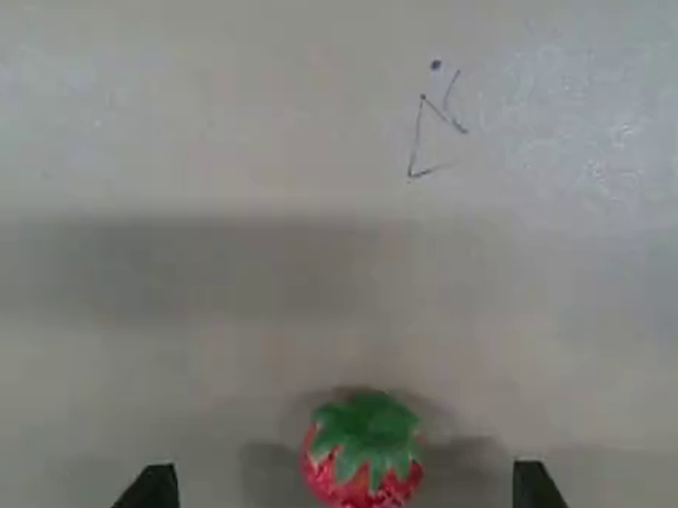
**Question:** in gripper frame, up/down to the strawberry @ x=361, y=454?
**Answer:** 0.007 m up.

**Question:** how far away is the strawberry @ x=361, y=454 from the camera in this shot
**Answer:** ~0.147 m.

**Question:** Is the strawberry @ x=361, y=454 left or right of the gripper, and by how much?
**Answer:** 0.003 m to the right.

